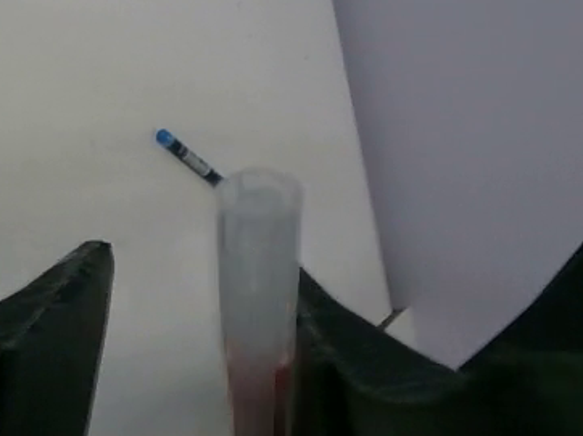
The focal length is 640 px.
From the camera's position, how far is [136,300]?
0.408 m

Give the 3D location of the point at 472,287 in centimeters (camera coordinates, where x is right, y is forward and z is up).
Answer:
(23.1, 86.0, -8.9)

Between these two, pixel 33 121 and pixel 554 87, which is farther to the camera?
pixel 554 87

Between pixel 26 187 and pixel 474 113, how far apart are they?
629 mm

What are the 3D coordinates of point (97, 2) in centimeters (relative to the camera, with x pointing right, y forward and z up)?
(-13.2, 41.1, 14.7)

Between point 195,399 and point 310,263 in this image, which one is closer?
point 195,399

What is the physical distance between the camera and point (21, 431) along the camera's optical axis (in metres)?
0.075

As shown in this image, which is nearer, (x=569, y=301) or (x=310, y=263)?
(x=569, y=301)

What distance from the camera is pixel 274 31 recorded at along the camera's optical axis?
0.663 meters

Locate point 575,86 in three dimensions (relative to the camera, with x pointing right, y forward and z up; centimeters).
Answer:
(33.0, 77.9, 15.6)

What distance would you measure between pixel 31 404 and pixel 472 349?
0.849m

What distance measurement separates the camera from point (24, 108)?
342 mm

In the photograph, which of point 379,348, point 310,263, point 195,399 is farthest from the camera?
point 310,263

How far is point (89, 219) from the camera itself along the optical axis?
1.242ft

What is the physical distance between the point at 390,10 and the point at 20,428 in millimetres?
848

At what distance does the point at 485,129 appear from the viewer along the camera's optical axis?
825 mm

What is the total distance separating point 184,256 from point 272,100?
23.6 cm

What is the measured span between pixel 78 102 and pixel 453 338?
2.129ft

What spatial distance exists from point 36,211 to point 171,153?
14.3 cm

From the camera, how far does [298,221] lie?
582 mm

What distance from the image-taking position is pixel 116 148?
41.1cm

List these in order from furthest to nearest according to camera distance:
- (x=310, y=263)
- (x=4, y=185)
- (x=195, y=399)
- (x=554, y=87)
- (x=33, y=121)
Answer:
(x=554, y=87) → (x=310, y=263) → (x=195, y=399) → (x=33, y=121) → (x=4, y=185)

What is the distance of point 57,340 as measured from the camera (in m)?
0.091
